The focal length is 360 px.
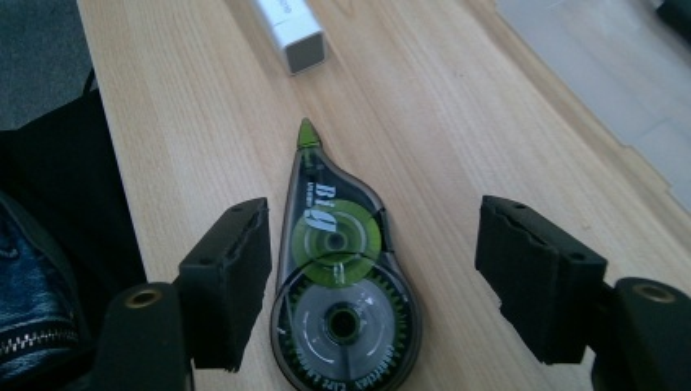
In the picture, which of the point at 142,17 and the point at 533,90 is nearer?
the point at 533,90

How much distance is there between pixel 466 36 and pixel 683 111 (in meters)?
0.095

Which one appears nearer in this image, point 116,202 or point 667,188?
point 667,188

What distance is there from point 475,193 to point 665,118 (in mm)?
89

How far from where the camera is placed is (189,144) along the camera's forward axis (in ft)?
0.502

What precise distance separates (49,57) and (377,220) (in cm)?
126.5

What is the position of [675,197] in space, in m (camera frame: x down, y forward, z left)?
(0.001, 0.136, -0.127)

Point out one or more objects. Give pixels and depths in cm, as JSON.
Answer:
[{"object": "correction tape", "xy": [336, 276], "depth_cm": 11.8}, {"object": "eraser", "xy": [290, 31], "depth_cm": 14.6}]

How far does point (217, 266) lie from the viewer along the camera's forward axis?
0.214ft

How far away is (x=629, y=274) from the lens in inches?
5.00

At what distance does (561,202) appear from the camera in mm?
137

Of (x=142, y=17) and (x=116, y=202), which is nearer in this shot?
(x=142, y=17)

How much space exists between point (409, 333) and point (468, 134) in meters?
0.084

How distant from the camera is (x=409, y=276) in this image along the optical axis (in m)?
0.130

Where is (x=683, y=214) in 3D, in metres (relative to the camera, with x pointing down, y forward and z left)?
(0.007, 0.134, -0.128)

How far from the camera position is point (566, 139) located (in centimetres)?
14.6

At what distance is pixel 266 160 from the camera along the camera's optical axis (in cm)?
14.9

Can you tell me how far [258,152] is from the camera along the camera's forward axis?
0.150 meters
